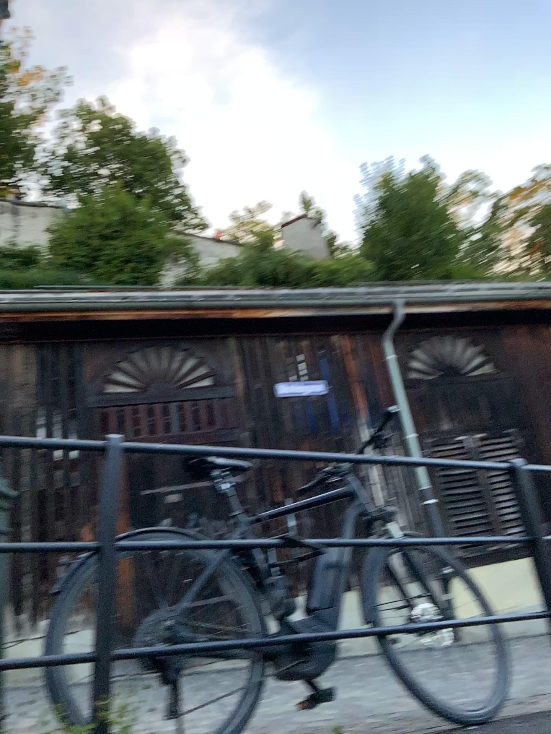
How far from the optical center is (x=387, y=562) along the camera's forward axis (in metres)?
2.32

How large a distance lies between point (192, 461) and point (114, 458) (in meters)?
0.49

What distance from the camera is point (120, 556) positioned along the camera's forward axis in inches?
76.9

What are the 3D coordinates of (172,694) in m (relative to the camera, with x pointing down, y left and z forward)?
(0.98, 0.30, 1.79)

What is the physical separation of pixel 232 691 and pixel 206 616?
24 centimetres

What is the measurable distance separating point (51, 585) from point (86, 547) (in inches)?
5.3

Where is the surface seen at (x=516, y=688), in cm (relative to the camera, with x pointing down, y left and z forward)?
(133, -98, 247)

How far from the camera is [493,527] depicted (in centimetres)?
265

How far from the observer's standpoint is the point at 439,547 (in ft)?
7.82

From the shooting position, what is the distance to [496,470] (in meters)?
2.81

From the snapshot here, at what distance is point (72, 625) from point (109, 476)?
44 centimetres

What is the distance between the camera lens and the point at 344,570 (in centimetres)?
230

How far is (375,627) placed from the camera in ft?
7.35

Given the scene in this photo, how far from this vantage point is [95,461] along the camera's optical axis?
192 centimetres

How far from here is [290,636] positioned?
2.08 m

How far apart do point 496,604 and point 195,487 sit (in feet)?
4.52

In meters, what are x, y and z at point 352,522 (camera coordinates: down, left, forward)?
(0.67, -0.33, 2.53)
